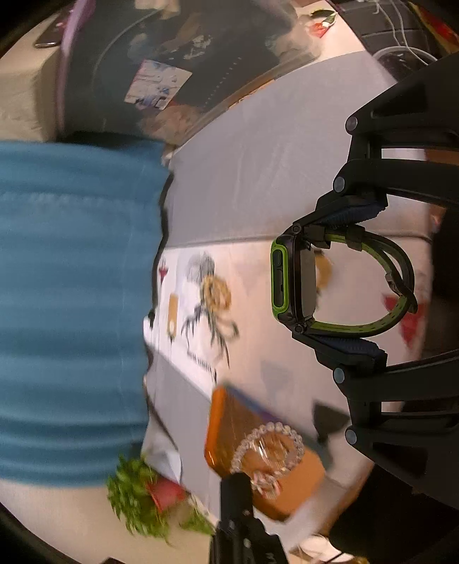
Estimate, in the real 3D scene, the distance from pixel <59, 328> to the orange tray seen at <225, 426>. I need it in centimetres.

54.8 cm

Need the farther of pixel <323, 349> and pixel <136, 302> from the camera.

Pixel <136, 302>

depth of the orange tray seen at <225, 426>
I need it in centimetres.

35.8 cm

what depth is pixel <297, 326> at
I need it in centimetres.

10.0 cm

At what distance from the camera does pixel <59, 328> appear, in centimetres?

47.8 cm

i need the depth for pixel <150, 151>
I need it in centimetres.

59.3 cm

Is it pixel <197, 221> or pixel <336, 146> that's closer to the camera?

Pixel <336, 146>

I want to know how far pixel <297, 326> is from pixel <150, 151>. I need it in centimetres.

74.8 cm

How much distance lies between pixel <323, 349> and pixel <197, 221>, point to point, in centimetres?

44.4 cm

